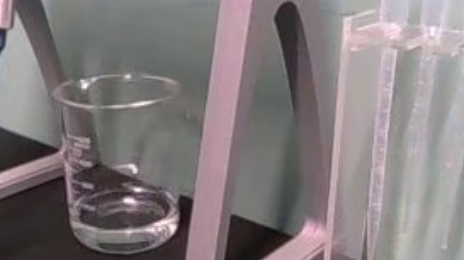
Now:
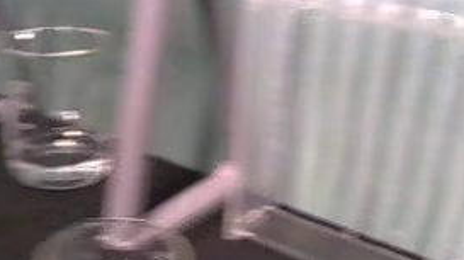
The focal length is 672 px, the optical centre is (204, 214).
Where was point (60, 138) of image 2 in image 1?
[123, 195]
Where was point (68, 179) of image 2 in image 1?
[132, 241]
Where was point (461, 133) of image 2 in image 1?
out of view
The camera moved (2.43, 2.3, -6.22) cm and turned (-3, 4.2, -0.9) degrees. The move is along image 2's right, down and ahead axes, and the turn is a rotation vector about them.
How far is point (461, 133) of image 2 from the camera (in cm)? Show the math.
Match in image 1: out of view, so can't triangulate
Estimated depth ≈ 43.8 cm
